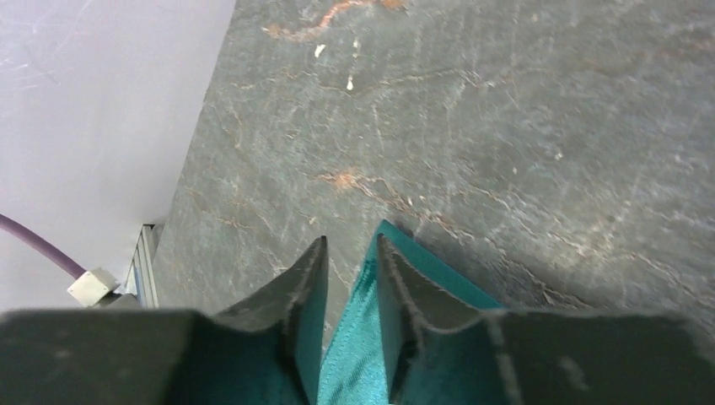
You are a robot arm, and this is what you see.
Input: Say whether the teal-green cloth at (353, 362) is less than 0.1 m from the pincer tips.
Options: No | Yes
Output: Yes
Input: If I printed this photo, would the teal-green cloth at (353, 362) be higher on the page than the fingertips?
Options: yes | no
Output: no
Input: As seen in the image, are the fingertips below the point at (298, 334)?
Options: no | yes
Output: no
